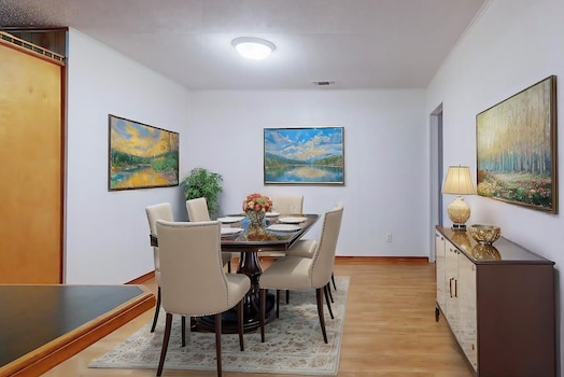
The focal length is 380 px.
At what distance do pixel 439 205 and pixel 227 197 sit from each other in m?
3.20

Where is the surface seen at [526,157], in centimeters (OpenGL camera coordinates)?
(142, 18, -218)

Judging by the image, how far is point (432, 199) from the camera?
5.50m

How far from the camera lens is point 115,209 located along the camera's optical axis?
13.6 ft

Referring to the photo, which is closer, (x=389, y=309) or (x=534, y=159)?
(x=534, y=159)

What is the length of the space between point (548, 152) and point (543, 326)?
34.4 inches

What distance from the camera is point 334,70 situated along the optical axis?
472 centimetres

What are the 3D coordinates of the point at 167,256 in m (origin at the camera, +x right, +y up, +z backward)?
(-0.69, -0.41, -2.33)

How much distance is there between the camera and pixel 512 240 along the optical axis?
2425mm

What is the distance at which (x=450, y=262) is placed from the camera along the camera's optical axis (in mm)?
2651

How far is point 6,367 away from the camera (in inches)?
30.0

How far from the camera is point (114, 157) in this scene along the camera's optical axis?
4.09 m

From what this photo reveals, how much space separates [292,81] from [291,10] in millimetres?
2340

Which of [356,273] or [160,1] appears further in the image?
[356,273]

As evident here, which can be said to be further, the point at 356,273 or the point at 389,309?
the point at 356,273

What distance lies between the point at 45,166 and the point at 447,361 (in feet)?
11.3

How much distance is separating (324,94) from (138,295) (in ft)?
16.6

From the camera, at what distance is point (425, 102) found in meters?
5.61

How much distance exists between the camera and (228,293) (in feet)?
8.07

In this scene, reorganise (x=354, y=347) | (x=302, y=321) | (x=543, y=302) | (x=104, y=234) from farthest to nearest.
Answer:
(x=104, y=234) > (x=302, y=321) > (x=354, y=347) > (x=543, y=302)

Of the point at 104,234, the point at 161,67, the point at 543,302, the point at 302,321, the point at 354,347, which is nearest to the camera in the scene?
the point at 543,302

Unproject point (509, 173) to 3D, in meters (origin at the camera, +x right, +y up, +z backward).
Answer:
(1.46, 0.09, -2.42)

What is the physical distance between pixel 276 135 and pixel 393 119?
1800 millimetres
